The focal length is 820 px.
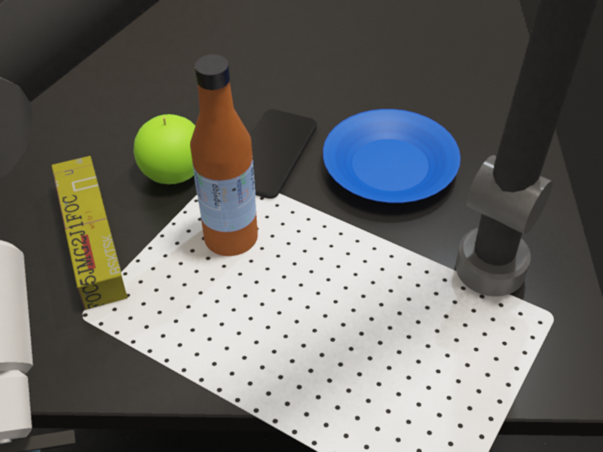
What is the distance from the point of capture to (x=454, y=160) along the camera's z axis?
37.35 inches

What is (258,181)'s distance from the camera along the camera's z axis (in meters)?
0.946

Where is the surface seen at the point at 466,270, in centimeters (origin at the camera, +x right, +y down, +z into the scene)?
(16.8, 4.5, 83.1)

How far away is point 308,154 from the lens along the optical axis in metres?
0.988

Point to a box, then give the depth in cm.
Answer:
[88, 233], 85.2 cm

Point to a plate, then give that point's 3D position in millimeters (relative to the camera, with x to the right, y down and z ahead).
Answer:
(391,155), at (108, -85, 979)

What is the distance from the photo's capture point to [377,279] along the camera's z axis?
0.857 metres

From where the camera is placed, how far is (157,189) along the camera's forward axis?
0.950 m

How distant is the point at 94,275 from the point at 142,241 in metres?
0.094

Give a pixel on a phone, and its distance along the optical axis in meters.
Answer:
(278, 149), 0.981 meters

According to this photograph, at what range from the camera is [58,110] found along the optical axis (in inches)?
41.28

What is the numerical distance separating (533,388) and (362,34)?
588 mm

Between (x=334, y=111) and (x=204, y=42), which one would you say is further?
(x=204, y=42)

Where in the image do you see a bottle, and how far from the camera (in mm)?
[222,164], 779 mm

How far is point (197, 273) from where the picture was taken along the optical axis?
0.865 metres

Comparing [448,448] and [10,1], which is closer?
[10,1]

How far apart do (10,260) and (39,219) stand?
589 millimetres

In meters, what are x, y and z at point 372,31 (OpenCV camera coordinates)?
(0.101, -0.276, 1.158)

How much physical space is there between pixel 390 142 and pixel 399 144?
0.012 m

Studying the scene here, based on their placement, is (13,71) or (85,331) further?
(85,331)

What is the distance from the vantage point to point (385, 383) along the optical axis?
0.773m
